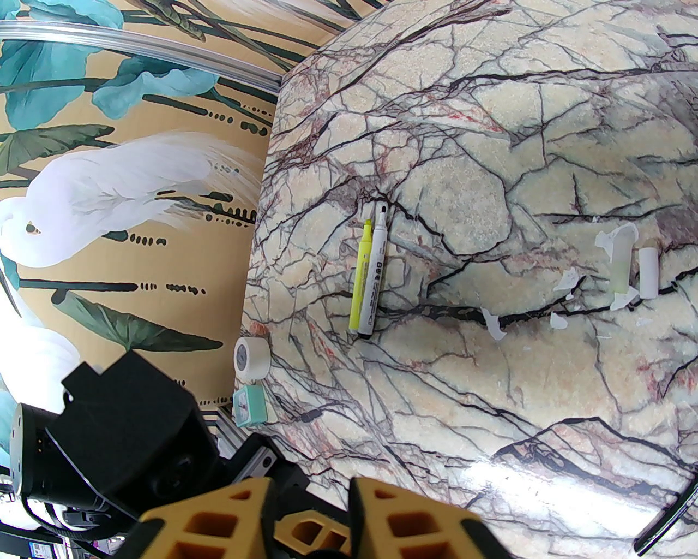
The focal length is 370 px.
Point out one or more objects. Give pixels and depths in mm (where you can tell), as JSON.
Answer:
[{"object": "pale clear cap", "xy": [622, 262]}, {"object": "white tape roll", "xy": [251, 358], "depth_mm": 543}, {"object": "white cap", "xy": [648, 273]}, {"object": "yellow highlighter", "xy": [362, 278], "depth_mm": 382}]

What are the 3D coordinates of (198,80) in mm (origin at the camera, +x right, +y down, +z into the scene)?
(-245, -428, 660)

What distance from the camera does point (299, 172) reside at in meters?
0.556

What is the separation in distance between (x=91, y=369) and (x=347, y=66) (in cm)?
53.2

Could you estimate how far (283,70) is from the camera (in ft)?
2.299

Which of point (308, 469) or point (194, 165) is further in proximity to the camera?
point (194, 165)

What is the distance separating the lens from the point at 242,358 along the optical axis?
556 millimetres

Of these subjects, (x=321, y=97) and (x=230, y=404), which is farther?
(x=230, y=404)

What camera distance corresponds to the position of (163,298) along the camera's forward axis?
66.5 centimetres

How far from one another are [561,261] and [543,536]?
209mm

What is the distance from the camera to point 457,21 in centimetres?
30.3

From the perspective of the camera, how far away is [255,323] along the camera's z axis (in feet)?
2.030

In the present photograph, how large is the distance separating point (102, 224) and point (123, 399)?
62.4 centimetres

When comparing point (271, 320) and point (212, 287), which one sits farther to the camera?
point (212, 287)

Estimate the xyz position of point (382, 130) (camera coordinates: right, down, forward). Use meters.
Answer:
(0.080, -0.178, 0.400)

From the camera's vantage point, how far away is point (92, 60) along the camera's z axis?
0.528 meters

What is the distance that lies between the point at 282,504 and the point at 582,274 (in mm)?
231

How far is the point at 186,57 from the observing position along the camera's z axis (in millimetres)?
619
